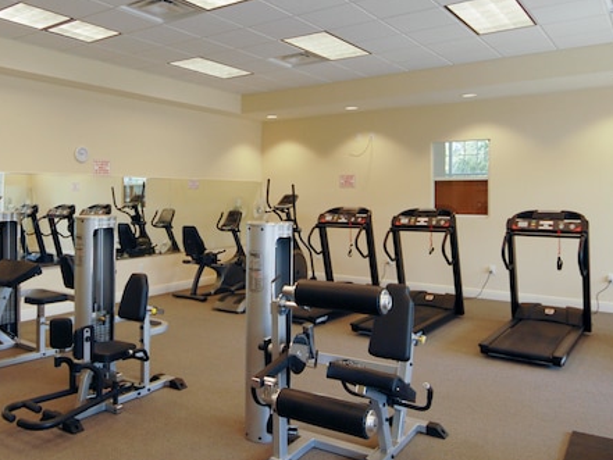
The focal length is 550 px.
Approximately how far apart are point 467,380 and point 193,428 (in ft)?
6.95

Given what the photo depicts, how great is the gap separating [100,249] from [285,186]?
5.45m

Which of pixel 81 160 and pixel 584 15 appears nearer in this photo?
pixel 584 15

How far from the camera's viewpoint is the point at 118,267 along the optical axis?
7.17 metres

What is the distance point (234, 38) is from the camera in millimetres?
5504

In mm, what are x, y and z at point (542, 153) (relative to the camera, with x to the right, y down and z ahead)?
(2947, -951, 6775)

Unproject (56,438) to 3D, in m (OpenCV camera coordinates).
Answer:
(-1.46, 1.22, 3.20)

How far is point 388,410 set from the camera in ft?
10.8

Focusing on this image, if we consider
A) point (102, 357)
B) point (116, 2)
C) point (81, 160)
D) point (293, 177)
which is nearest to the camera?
point (102, 357)

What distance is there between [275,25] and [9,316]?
11.9ft

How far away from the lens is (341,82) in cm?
739

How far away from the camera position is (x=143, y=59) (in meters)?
6.32

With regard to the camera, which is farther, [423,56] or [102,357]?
[423,56]

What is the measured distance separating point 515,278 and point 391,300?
3.60 m

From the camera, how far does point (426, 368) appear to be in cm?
443

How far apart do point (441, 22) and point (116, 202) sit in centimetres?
448

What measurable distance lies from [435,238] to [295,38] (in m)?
3.45

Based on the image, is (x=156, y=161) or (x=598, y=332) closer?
(x=598, y=332)

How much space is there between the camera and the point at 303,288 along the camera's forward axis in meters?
2.58

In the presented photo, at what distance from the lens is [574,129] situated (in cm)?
654

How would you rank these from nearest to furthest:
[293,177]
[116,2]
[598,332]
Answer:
[116,2] → [598,332] → [293,177]

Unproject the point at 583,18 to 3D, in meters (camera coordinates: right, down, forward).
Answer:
(2.43, -1.85, 4.78)

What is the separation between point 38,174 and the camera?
6219mm
